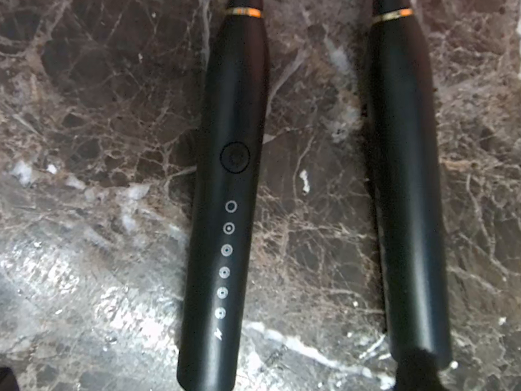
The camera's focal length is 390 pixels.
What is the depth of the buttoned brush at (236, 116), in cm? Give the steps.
Physical size ≈ 2.3 cm
Edge pixels: (201, 113), (265, 120)
Apparent size = √((265 - 201)² + (120 - 113)²) = 64 px
Depth = focal length · physical size / apparent size = 390 · 2.3 / 64 = 14.0 cm
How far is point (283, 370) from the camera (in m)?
0.176
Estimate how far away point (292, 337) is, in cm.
17.4
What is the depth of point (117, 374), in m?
0.167
